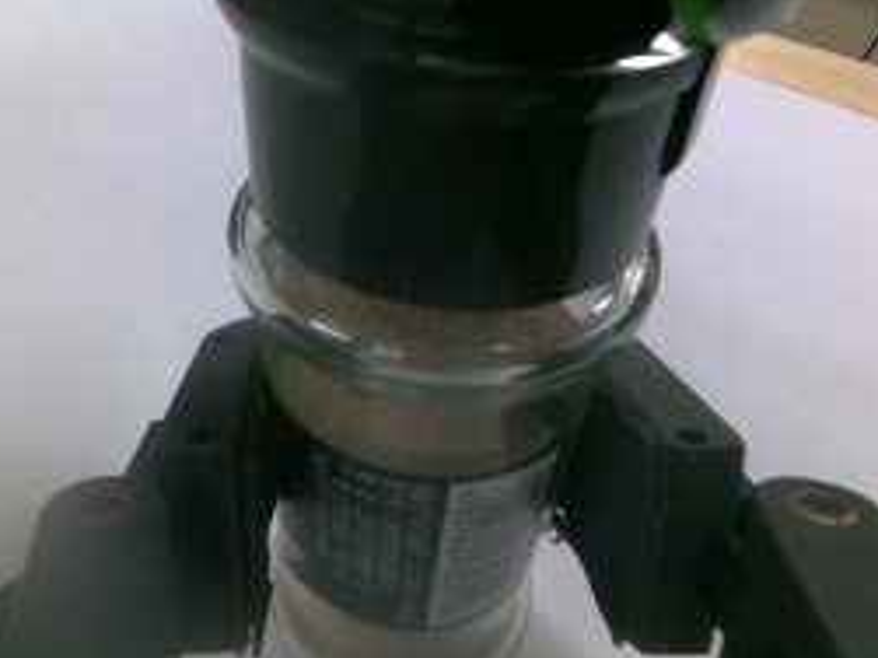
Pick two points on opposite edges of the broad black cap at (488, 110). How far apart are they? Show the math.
Real size ~ 3.0 cm
Edge pixels: (250, 110), (697, 110)
Apparent size = 697 - 250 = 447 px
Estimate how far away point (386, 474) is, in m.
0.066
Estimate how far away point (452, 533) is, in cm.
7.1
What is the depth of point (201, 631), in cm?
7.4
